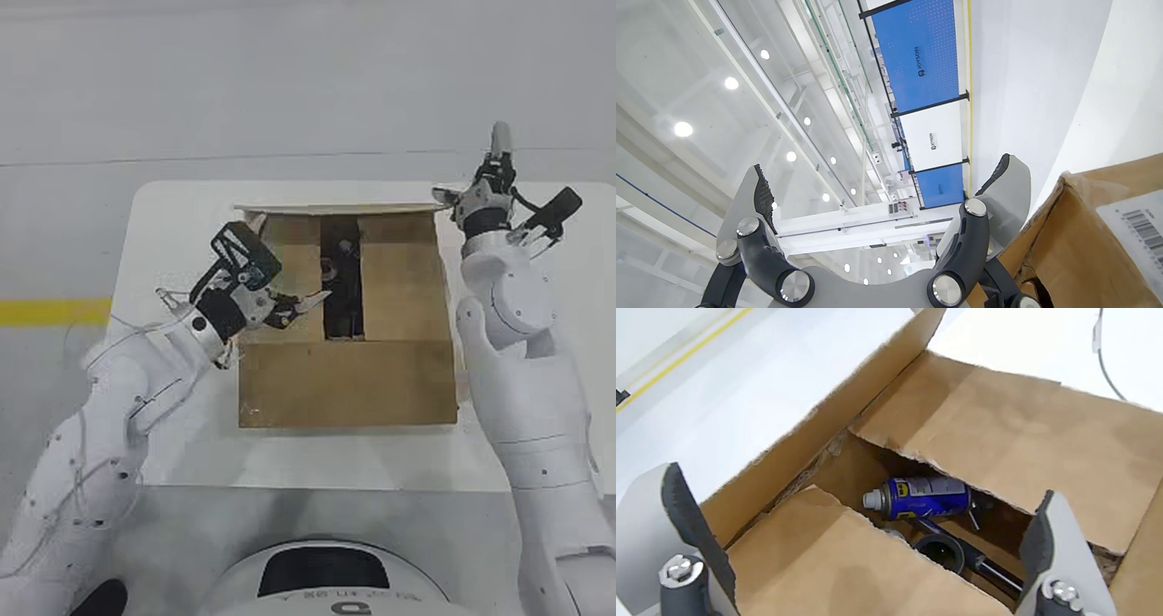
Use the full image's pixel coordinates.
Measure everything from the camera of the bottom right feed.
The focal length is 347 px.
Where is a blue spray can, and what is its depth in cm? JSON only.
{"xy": [923, 497], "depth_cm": 36.0}
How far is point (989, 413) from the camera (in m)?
0.293
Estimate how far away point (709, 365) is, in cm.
240.0
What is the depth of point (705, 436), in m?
1.882
